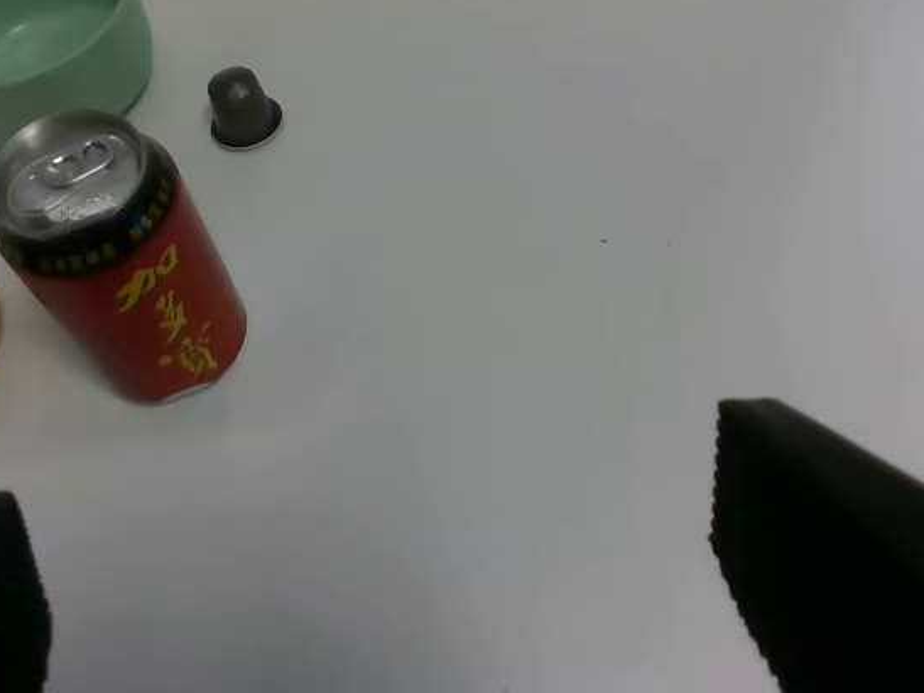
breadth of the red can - 6.1 cm
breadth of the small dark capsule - 3.3 cm
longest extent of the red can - 11.7 cm
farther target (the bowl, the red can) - The bowl
